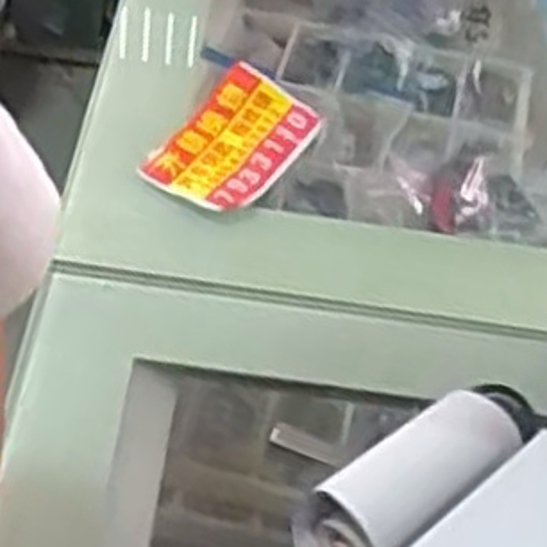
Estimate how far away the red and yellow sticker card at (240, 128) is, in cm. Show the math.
Edges: (281, 86), (179, 200)
Physical span ≈ 8.1 cm
Span in the image = √((281 − 179)² + (200 − 86)²) = 153 px
Focal length ≈ 1180 px
Distance = focal length × physical span / span in the image = 1180 × 8.1 / 153 = 62.5 cm
